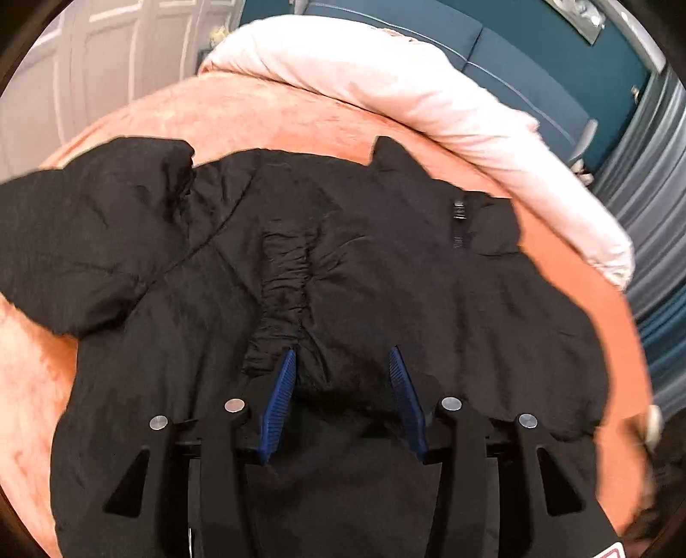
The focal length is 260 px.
### Work out how far pixel (x=294, y=479) is from the camera's viewpoint. Answer in mm. Leave out the unit.
111

### What's the 3D distance pixel (x=140, y=334) to pixel (x=215, y=283) in mm? Leave out the unit.
61

### Tell me the distance from the camera to pixel (x=305, y=342). Answer in mm. Leave out the unit.
151

